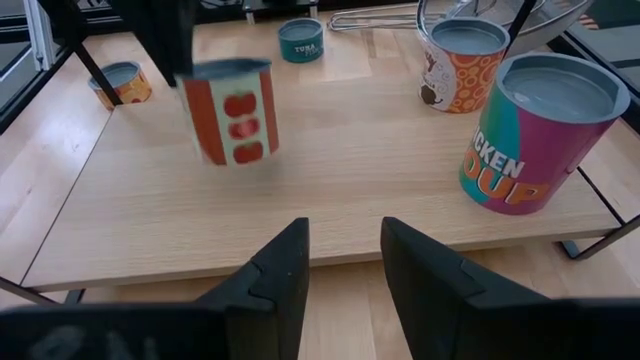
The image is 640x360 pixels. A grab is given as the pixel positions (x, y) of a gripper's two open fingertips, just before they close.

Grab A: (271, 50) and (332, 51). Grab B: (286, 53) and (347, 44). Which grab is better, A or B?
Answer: A

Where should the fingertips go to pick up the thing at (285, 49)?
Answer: [[273, 51], [331, 43]]

